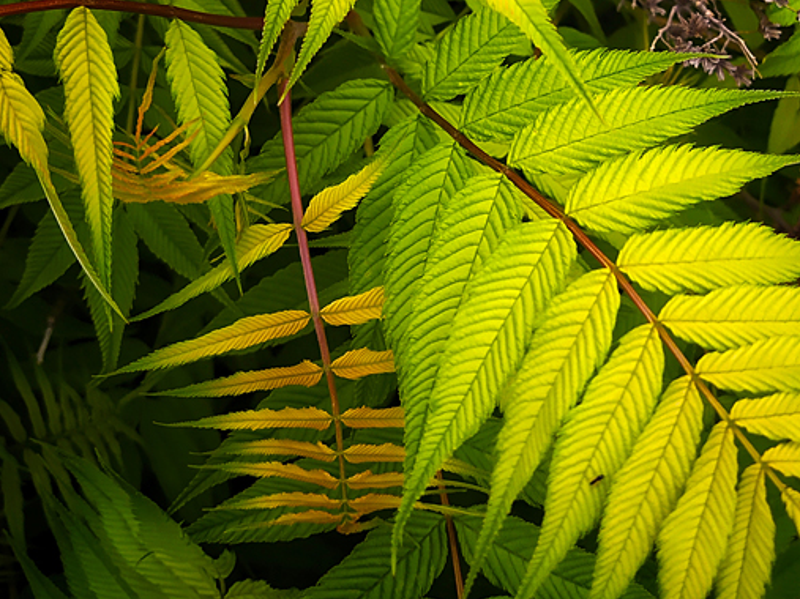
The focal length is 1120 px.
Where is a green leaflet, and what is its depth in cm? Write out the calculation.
Location: (546, 390)
Edges: (471, 566), (603, 270)
Size in pixels = √((603 − 471)² + (566 − 270)²) = 324 px
Physical size ≈ 7.3 cm
Depth = focal length × physical size ÷ size in pixels = 1120 × 7.3 ÷ 324 = 25.2 cm
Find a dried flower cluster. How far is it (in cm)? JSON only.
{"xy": [702, 7], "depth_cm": 41.5}
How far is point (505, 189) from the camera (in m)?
0.27
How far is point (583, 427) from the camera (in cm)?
25.2
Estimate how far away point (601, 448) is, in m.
0.25
